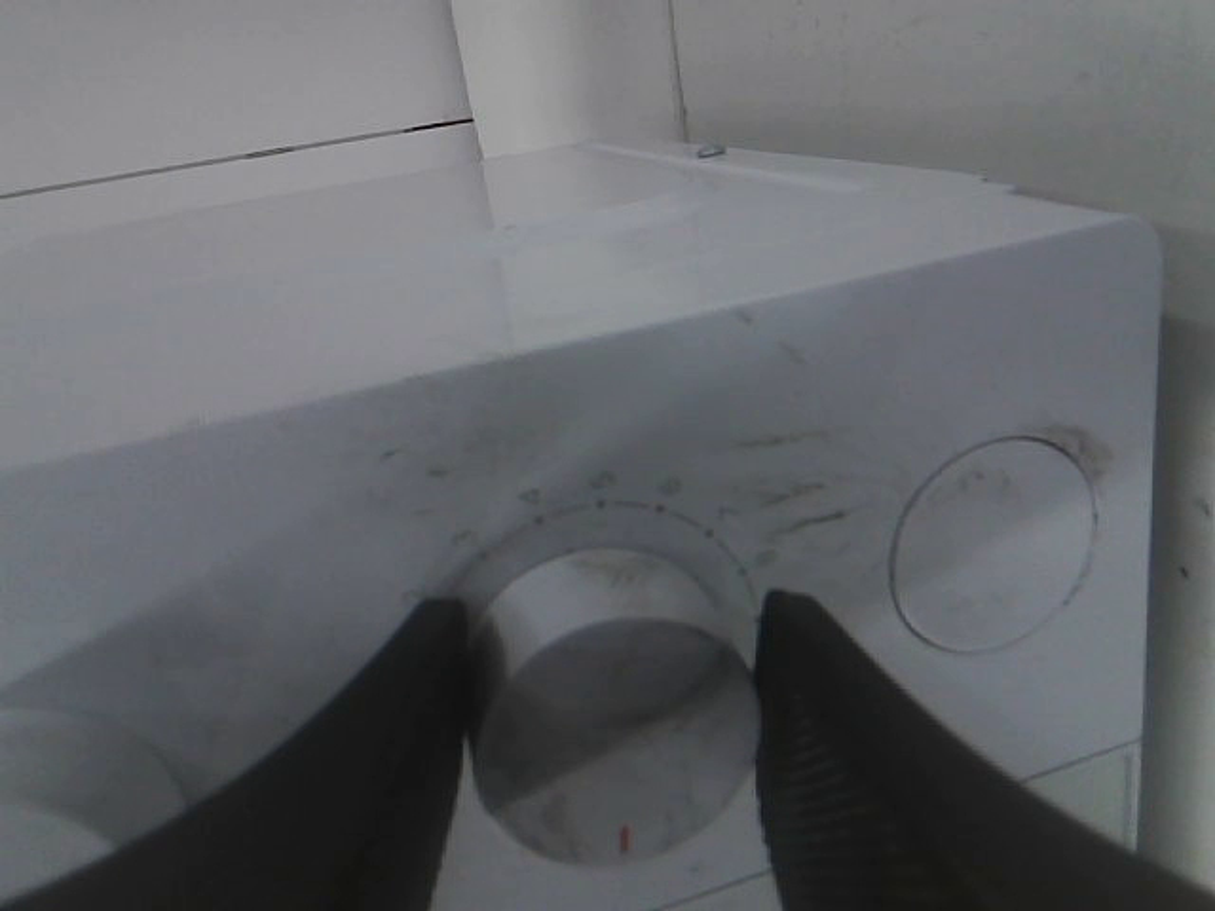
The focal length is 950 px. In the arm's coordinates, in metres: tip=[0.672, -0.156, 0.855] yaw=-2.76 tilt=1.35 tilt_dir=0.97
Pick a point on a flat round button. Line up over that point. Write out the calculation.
Flat round button: pixel (993, 545)
Where the gripper would land: (607, 665)
Error right in the image ≈ -0.007 m, after correcting for the viewing angle (in raw pixels, the point is right of the landing spot)
Error up in the image ≈ -0.011 m, after correcting for the viewing angle (in raw pixels, the point is above the landing spot)
Image right, in the arm's axes = (cos(yaw), sin(yaw)) = (cos(-2.76), sin(-2.76)) = (-0.928, -0.372)
Image up, in the arm's axes = (-sin(yaw), cos(yaw)) = (0.372, -0.928)
Move = error right × image right + error up × image up = -0.007 × (-0.928, -0.372) + (-0.011) × (0.372, -0.928) = (0.002, 0.013) m
New position = tip + move = (0.672, -0.156) + (0.002, 0.013) = (0.674, -0.143) m
Distance to move = √(0.002² + 0.013²) = 0.013 m
Lined up to begin with (within 0.02 m)? 0.013 < 0.02, so yes
